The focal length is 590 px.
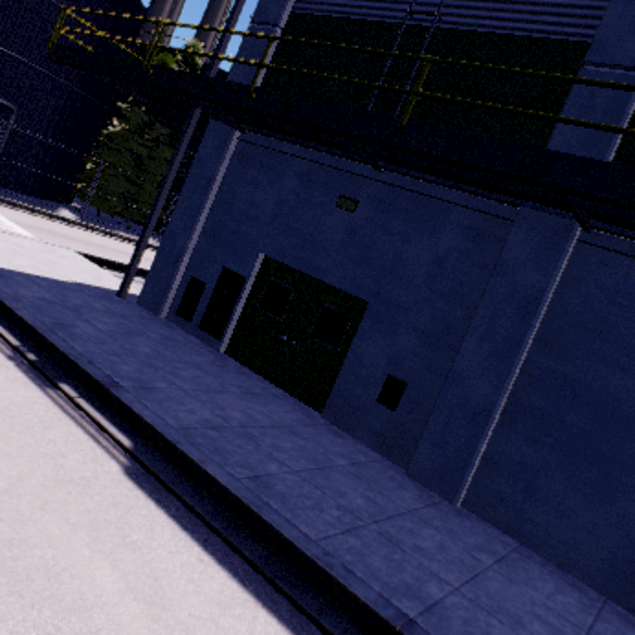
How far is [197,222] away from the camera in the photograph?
45.3ft

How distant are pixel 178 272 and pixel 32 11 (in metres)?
20.1

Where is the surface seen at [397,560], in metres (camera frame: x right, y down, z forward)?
(0.90, 2.75, 6.98)

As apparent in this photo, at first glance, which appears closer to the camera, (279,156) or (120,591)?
(120,591)

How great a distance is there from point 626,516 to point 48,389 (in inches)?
325

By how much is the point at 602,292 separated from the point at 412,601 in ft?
18.2

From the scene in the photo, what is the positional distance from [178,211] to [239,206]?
1770mm

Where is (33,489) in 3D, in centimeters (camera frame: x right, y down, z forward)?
(-275, 164, 574)

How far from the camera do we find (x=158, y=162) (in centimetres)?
3669

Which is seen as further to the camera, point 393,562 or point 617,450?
point 617,450

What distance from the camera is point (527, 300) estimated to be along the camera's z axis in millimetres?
9496

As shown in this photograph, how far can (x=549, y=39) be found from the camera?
10027 mm

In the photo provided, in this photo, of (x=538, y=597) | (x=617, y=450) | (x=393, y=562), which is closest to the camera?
(x=393, y=562)

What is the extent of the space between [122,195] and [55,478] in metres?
30.9

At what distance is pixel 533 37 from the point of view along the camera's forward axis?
10184 millimetres

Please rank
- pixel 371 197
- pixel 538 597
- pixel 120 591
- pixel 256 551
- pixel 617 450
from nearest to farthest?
1. pixel 120 591
2. pixel 256 551
3. pixel 538 597
4. pixel 617 450
5. pixel 371 197

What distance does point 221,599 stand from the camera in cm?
539

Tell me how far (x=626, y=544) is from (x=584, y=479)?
944 mm

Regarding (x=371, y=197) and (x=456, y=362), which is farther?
(x=371, y=197)

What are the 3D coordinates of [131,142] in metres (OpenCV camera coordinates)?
(-11.05, -10.45, 33.75)

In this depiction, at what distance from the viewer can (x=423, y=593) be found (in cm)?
649

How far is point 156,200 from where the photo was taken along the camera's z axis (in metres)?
14.1

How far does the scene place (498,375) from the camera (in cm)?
960
